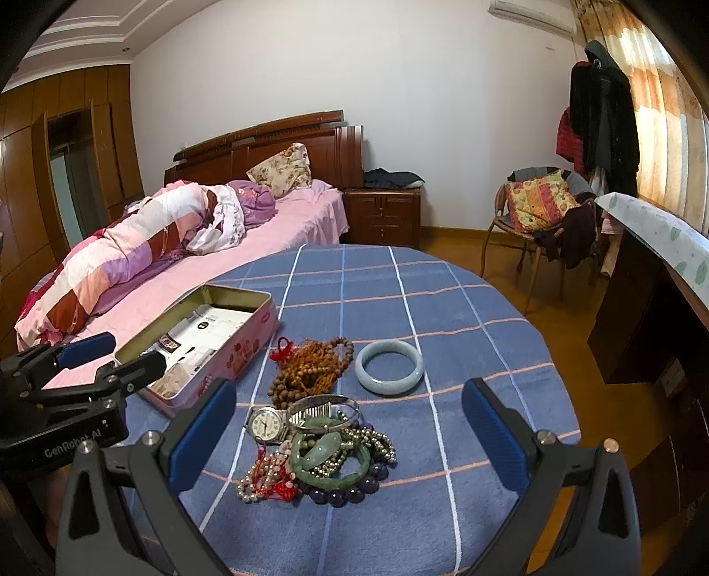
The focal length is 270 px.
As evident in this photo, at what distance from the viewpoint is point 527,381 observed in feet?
0.74

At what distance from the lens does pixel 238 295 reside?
38.4 cm

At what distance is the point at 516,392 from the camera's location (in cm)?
22.1

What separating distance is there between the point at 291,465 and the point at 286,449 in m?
0.03

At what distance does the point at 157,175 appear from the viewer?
91.50 inches

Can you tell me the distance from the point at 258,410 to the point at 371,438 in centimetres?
10.9

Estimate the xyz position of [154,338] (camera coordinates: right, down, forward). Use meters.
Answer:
(-0.271, 0.050, 0.315)

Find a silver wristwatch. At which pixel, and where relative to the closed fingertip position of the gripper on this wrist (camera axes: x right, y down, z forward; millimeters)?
(268,423), offset (-72, 74, 97)

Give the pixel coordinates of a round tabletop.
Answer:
(488, 310)

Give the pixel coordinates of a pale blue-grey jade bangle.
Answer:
[390, 368]

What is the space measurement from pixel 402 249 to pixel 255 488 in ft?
1.52

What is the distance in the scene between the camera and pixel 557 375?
0.734 feet

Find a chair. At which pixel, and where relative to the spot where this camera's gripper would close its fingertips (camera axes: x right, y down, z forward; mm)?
(500, 221), offset (818, -469, 1098)

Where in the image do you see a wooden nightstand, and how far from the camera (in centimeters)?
(383, 213), 176.2 centimeters

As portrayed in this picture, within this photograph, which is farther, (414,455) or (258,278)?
(258,278)

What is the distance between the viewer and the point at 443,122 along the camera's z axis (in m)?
1.62

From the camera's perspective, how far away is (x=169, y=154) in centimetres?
215.9

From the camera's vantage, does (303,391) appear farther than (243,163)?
No

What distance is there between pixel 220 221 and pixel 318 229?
509mm

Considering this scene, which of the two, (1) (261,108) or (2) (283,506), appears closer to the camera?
(2) (283,506)

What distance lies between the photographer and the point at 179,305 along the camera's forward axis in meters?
0.35

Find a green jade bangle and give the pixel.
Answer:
(330, 474)

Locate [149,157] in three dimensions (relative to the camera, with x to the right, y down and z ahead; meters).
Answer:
(-2.272, -1.700, 2.199)
